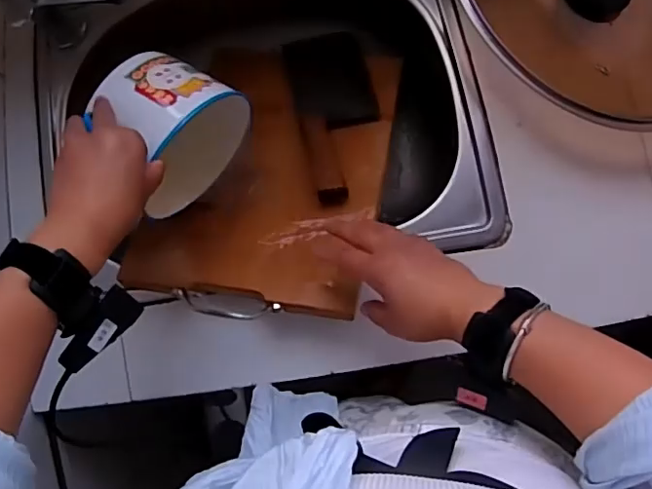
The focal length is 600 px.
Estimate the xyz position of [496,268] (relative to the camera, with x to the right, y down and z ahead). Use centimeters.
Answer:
(17.3, 2.2, 59.0)

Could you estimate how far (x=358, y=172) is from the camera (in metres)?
0.626

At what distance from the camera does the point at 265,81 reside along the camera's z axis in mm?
703

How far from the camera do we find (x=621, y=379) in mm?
332

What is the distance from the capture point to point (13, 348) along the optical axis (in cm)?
33.3

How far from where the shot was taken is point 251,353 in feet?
1.896

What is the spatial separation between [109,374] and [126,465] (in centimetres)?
23.8

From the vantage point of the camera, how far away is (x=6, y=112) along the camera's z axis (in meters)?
0.637

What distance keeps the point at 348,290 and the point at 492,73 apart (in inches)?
11.12

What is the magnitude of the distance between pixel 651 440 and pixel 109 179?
38.3 centimetres

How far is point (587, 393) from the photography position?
1.102 feet

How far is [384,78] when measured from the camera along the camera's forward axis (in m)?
0.693

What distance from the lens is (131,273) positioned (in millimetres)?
590

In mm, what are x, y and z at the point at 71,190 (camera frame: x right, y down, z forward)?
(-179, -41, 395)

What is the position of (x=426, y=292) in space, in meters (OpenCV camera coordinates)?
(0.075, 0.035, 0.439)

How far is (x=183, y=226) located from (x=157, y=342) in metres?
0.123
